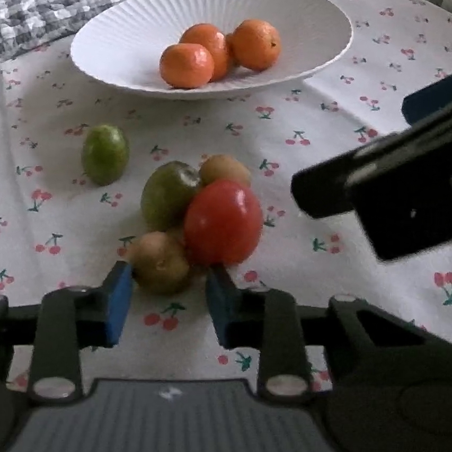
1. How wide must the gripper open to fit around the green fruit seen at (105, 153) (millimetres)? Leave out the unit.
27
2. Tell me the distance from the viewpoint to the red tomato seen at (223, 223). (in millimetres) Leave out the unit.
154
